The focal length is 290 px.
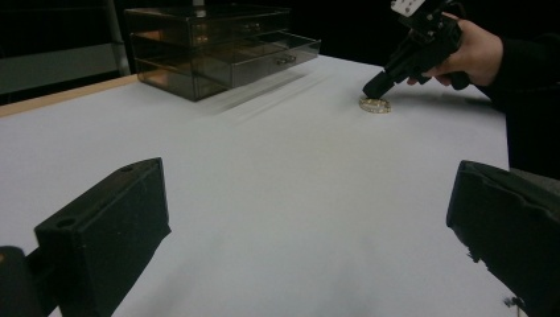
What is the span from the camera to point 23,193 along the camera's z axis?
230 millimetres

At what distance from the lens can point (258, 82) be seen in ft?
1.583

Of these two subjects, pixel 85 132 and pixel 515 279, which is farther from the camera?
pixel 85 132

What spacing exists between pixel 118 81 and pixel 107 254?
47.4cm

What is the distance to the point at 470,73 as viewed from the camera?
39.2 cm

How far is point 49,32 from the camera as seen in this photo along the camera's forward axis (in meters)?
1.140

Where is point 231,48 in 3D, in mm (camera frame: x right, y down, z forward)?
(-71, -161, 417)

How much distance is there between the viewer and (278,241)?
0.201m

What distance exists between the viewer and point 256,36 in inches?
17.75

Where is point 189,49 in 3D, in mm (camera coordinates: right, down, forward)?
(-115, -139, 364)

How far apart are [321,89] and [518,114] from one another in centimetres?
28.7

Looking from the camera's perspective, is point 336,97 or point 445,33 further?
point 336,97

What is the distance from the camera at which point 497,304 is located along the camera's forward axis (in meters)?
0.167

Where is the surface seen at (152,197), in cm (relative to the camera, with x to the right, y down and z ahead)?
(-3.6, 1.1, 8.1)

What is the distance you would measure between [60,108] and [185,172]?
23.2 cm

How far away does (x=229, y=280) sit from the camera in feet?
0.569

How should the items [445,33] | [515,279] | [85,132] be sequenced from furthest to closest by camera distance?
[445,33]
[85,132]
[515,279]

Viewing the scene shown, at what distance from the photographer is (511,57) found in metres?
0.370

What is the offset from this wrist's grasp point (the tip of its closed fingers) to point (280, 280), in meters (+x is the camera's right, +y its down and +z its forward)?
(-0.009, 0.067, 0.061)

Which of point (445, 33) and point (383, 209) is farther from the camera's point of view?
point (445, 33)

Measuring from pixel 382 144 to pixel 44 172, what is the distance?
1.101 feet

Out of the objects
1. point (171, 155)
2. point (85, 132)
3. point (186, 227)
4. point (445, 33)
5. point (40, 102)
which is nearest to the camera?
point (186, 227)

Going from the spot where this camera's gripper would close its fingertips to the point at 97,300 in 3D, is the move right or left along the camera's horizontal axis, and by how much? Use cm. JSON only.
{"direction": "left", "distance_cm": 4.8}

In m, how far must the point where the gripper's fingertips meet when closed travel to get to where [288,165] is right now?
0.167

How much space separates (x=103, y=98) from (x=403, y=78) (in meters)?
0.420

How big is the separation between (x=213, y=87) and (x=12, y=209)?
267mm

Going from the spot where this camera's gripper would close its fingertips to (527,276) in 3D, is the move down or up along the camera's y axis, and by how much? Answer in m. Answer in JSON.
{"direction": "down", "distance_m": 0.019}
